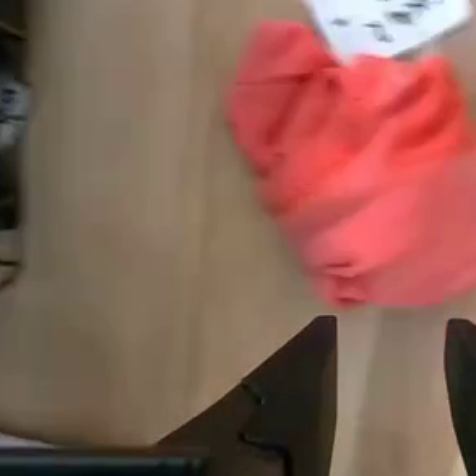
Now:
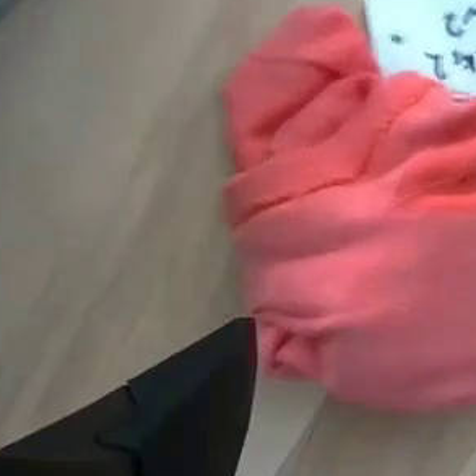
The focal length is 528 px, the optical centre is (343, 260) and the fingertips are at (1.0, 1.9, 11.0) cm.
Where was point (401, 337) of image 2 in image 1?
[420, 256]
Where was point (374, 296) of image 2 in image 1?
[394, 236]
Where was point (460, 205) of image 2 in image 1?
[431, 149]
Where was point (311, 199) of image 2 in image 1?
[322, 183]
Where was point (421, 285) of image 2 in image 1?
[423, 217]
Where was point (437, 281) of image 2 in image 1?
[434, 211]
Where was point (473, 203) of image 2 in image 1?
[440, 144]
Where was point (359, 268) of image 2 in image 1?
[374, 220]
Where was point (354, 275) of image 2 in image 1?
[373, 226]
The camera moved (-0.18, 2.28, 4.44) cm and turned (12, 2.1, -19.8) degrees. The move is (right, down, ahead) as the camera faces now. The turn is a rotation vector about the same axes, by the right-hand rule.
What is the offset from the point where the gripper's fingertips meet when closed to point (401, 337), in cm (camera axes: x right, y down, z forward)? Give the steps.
Match in image 1: (420, 256)
Lens distortion: small
Corrected for the turn = (420, 256) rotated by (-12, -2.1, 19.8) degrees = (380, 389)
Disparity in y = 389 − 337 = 52 px
Pixels from centre = 389 − 260 = 129 px
Depth = (focal length × move down − pixels from centre × move ahead) ÷ disparity = (528 × 2.28 − 129 × 4.44) ÷ 52 = (1203.84 − 572.76) ÷ 52 = 631.08 ÷ 52 = 12.1 cm
Right of the camera = (x − centre x) × depth ÷ focal length = (401 − 343) × 12.1 ÷ 528 = 1.3 cm
Down from the camera = (y − centre y) × depth ÷ focal length = (337 − 260) × 12.1 ÷ 528 = 1.8 cm
From the fingertips = (right, down, depth) − fingertips = (1.3, 1.8, 12.1) − (1.0, 1.9, 11.0) = (0.3, -0.1, 1.1) cm
Between the fingers? maybe
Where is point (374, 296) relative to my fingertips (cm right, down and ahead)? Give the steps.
Match in image 1: (394, 236)
Lens distortion: small
Corrected for the turn = (394, 236) rotated by (-12, -2.1, 19.8) degrees = (362, 361)
Disparity in y = 361 − 296 = 65 px
Pixels from centre = 361 − 260 = 101 px
Depth = (focal length × move down − pixels from centre × move ahead) ÷ disparity = (528 × 2.28 − 101 × 4.44) ÷ 65 = (1203.84 − 448.44) ÷ 65 = 755.4 ÷ 65 = 11.6 cm
Right of the camera = (x − centre x) × depth ÷ focal length = (374 − 343) × 11.6 ÷ 528 = 0.7 cm
Down from the camera = (y − centre y) × depth ÷ focal length = (296 − 260) × 11.6 ÷ 528 = 0.8 cm
From the fingertips = (right, down, depth) − fingertips = (0.7, 0.8, 11.6) − (1.0, 1.9, 11.0) = (-0.3, -1.1, 0.6) cm
Between the fingers? maybe
